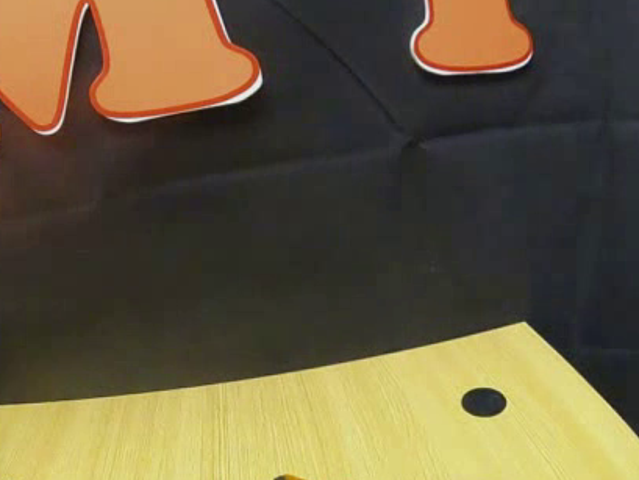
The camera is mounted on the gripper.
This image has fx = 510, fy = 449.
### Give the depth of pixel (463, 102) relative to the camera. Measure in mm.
Maybe 561 millimeters.

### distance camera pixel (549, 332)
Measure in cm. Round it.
Maybe 78 centimeters.

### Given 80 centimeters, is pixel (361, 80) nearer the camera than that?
Yes

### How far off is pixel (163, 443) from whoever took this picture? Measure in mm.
Somewhere near 558 millimeters.

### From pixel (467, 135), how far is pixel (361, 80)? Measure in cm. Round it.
Roughly 15 centimeters.

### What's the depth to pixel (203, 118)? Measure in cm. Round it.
49 centimeters from the camera.

